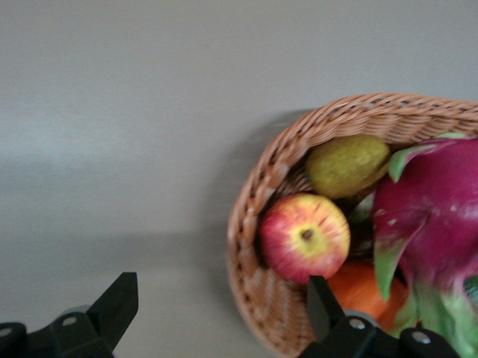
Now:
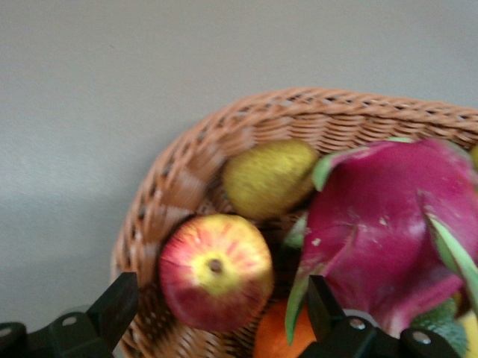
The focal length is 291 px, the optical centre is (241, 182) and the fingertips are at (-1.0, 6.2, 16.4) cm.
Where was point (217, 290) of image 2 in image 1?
[309, 253]
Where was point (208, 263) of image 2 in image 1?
[302, 233]
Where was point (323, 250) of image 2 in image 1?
[399, 229]
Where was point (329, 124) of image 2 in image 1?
[398, 121]
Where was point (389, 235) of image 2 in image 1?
[458, 218]
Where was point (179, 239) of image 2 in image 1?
[279, 214]
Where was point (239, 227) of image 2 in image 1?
[327, 206]
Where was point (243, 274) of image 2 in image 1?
[330, 241]
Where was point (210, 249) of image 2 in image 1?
[305, 222]
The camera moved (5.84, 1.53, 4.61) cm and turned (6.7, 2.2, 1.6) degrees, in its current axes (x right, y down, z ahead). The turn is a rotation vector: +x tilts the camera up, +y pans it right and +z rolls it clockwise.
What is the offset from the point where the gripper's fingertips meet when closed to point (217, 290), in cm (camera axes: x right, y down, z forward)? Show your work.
Match in image 1: (309, 253)
Lens distortion: small
With the camera's turn undone = (309, 253) rotated by (-6.7, -2.2, -1.6) degrees = (302, 288)
Disparity in x = 302 - 217 = 85 px
Pixels from centre = 302 - 241 = 61 px
Depth = (focal length × move right - pixels from centre × move ahead) / disparity = (291 × 5.84 - 61 × 4.61) / 85 = (1699.44 - 281.21) / 85 = 1418.23 / 85 = 16.7 cm
Right of the camera = (x - centre x) × depth / focal length = (217 - 241) × 16.7 / 291 = -1.4 cm
Down from the camera = (y - centre y) × depth / focal length = (290 - 182) × 16.7 / 291 = 6.2 cm
Offset = (right, down, depth) - fingertips = (-1.4, 6.2, 16.7) - (-1.0, 6.2, 16.4) = (-0.4, 0.0, 0.3) cm
Between the fingers? yes
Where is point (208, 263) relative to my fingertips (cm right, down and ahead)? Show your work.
Match in image 1: (302, 233)
Lens distortion: small
With the camera's turn undone = (302, 233) rotated by (-6.7, -2.2, -1.6) degrees = (294, 267)
Disparity in x = 294 - 208 = 86 px
Pixels from centre = 294 - 241 = 53 px
Depth = (focal length × move right - pixels from centre × move ahead) / disparity = (291 × 5.84 - 53 × 4.61) / 86 = (1699.44 - 244.33) / 86 = 1455.11 / 86 = 16.9 cm
Right of the camera = (x - centre x) × depth / focal length = (208 - 241) × 16.9 / 291 = -1.9 cm
Down from the camera = (y - centre y) × depth / focal length = (263 - 182) × 16.9 / 291 = 4.7 cm
Offset = (right, down, depth) - fingertips = (-1.9, 4.7, 16.9) - (-1.0, 6.2, 16.4) = (-0.9, -1.5, 0.5) cm
Between the fingers? maybe
